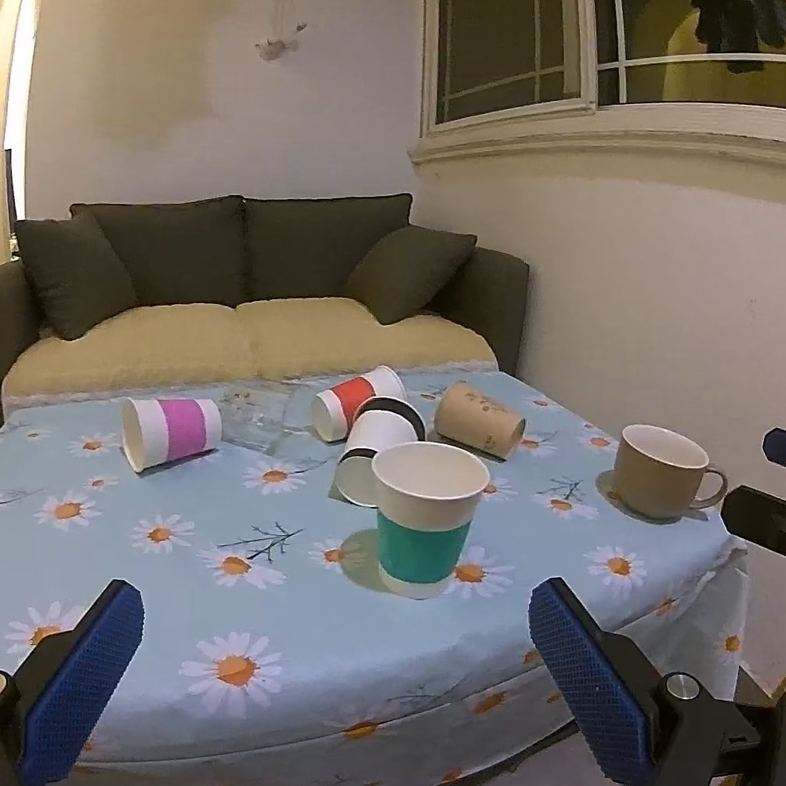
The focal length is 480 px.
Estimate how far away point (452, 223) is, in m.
1.380
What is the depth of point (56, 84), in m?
1.047
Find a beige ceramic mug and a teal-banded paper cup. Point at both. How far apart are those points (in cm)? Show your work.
Beige ceramic mug: pixel (661, 468), depth ≈ 37.6 cm
Teal-banded paper cup: pixel (430, 486), depth ≈ 29.6 cm
Offset across the image ≈ 24.0 cm
Depth offset = 37.6 - 29.6 = 8.0 cm
Total distance = sqrt(offset across the image^2 + depth offset^2) = sqrt(24.0^2 + 8.0^2) = 25.3 cm
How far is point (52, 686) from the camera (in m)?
0.067
